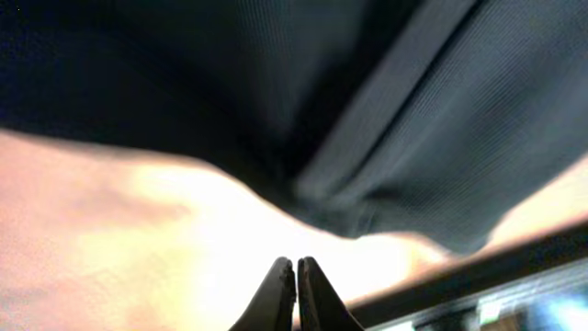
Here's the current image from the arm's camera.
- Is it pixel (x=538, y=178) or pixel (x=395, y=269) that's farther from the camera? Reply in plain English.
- As for pixel (x=538, y=178) and pixel (x=395, y=269), the farther away is pixel (x=395, y=269).
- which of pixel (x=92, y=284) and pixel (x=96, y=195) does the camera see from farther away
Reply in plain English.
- In this photo, of pixel (x=92, y=284) and pixel (x=96, y=195), the more distant one is pixel (x=92, y=284).
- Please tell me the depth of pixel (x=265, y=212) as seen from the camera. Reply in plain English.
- The picture puts pixel (x=265, y=212) at a depth of 4.8 inches.
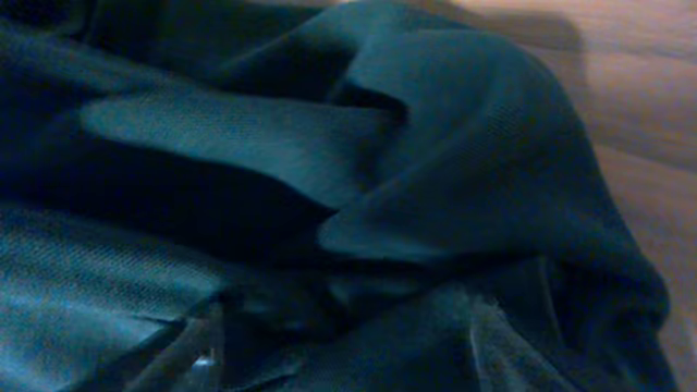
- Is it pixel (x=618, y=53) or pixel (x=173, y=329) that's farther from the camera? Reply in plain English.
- As for pixel (x=618, y=53) and pixel (x=173, y=329), the farther away is pixel (x=618, y=53).
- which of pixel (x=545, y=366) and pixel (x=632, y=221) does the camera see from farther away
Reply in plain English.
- In this photo, of pixel (x=545, y=366) and pixel (x=632, y=221), the more distant one is pixel (x=632, y=221).
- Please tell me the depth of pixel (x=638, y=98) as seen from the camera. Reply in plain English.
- The picture puts pixel (x=638, y=98) at a depth of 4.1 inches.
